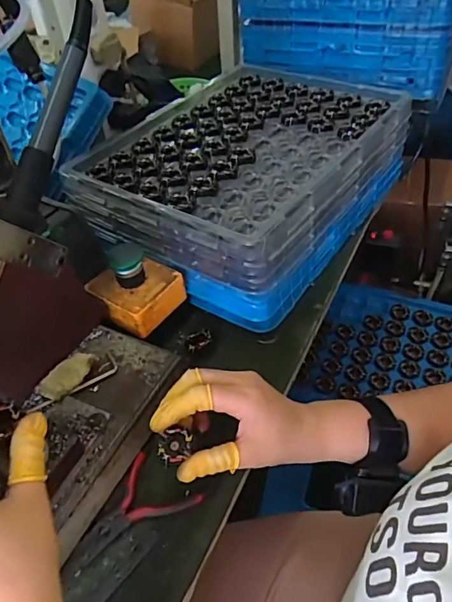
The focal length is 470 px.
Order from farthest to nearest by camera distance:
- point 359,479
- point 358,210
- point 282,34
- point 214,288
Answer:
point 282,34, point 358,210, point 214,288, point 359,479

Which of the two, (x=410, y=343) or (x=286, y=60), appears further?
(x=286, y=60)

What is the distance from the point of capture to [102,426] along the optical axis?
0.36 m

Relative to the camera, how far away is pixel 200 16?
100.0 cm

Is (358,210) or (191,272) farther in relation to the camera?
(358,210)

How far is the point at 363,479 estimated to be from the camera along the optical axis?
403 millimetres

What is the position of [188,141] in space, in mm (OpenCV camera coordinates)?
(-45, -193, 568)

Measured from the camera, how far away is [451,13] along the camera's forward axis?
74.3cm

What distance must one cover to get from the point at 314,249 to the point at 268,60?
1.924 feet

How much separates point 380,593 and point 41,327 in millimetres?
336

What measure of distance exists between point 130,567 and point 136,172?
382 mm

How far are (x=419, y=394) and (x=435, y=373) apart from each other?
33.8 centimetres

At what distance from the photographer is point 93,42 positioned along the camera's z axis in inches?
22.39

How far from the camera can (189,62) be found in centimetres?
110.8

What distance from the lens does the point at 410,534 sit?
0.933ft

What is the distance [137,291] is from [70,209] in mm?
99

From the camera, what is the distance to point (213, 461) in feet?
1.16

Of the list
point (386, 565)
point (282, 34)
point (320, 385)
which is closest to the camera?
point (386, 565)

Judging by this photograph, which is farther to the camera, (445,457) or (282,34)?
(282,34)

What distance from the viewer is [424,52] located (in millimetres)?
784

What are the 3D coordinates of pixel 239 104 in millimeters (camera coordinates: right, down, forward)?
(19, -267, 640)

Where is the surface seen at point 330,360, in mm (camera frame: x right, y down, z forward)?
(171, 98, 776)

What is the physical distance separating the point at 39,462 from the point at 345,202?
0.41 metres
